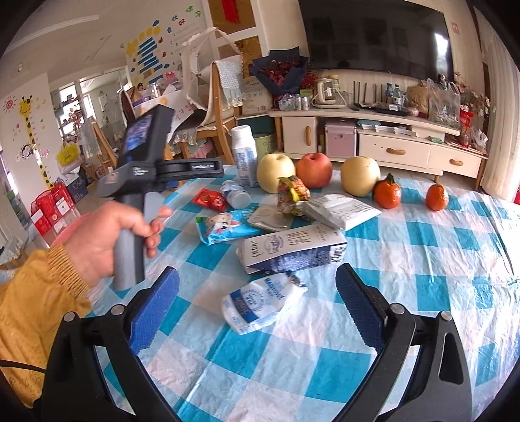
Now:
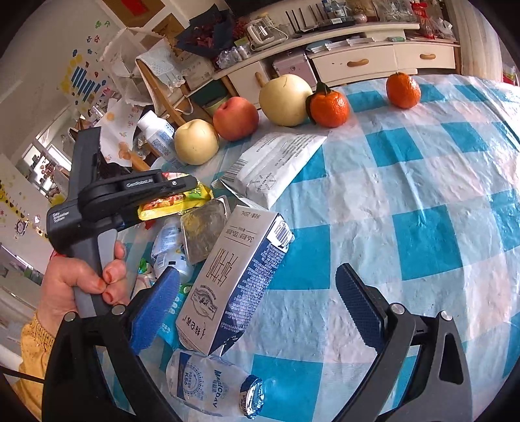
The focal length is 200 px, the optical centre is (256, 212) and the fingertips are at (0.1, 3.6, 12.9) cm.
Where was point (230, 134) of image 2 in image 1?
[308, 181]
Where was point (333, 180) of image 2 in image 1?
[383, 245]
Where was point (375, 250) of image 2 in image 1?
[405, 292]
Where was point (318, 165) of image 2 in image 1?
[374, 231]
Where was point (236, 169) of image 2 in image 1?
[321, 201]
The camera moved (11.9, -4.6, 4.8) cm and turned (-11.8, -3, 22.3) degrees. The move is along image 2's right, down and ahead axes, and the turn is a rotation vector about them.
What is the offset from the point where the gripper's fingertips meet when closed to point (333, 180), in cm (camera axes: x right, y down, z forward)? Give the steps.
Match in image 1: (383, 245)
Lens distortion: too large to triangulate
Estimated depth ≈ 18.9 cm
Right of the camera ≈ 7.7 cm
Down from the camera ≈ -3.2 cm
From the fingertips = (right, down, depth) - fingertips = (7.7, -3.2, 18.9) - (0.1, 3.6, 12.9) = (7.6, -6.8, 6.0) cm
Between the fingers? no
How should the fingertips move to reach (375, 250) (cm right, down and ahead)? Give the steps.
Match in image 1: (405, 292)
Lens distortion: large, but it mostly cancels out here
Corrected for the turn = (405, 292) rotated by (11.8, 3, -22.3) degrees = (429, 187)
Parallax in y = 187 - 250 = -63 px
Pixels from centre = 187 - 212 = -25 px
Depth = (focal length · move down - pixels from centre · move ahead) / parallax = (200 · (-4.6) - (-25) · 4.8) / (-63) = (-920 - (-120)) / (-63) = -800 / (-63) = 12.7 cm
Right of the camera ≈ 8.8 cm
Down from the camera ≈ 2.9 cm
From the fingertips = (right, down, depth) - fingertips = (8.8, 2.9, 12.7) - (0.1, 3.6, 12.9) = (8.7, -0.7, -0.2) cm
Between the fingers? no
